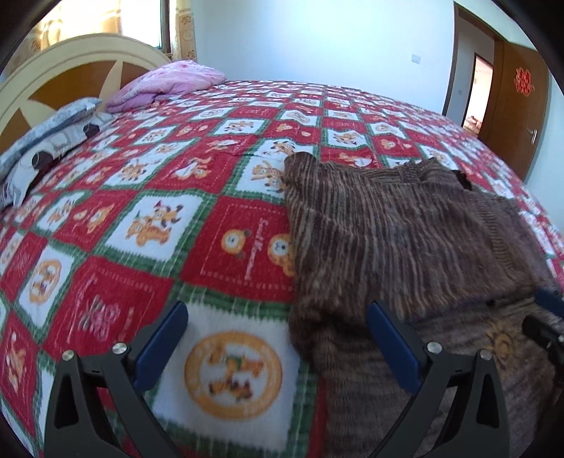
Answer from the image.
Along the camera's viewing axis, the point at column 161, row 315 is 3.4 in out.
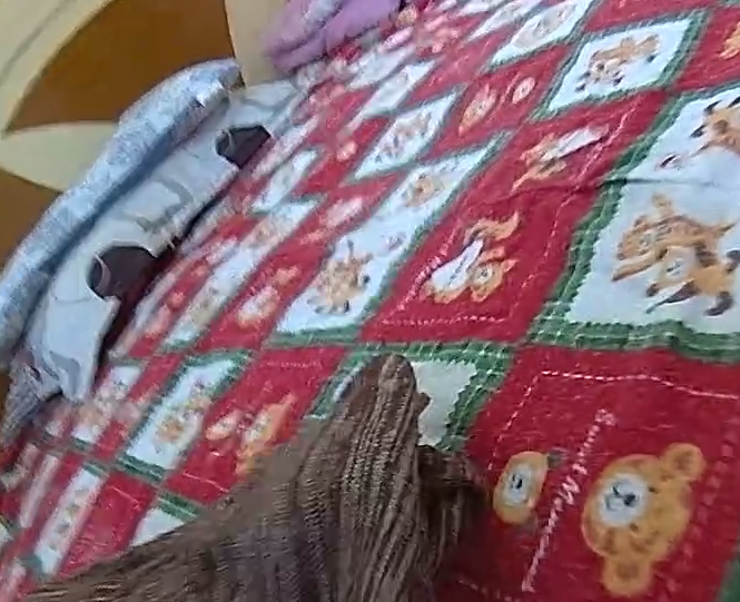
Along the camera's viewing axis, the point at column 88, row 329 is 26.6 in out.
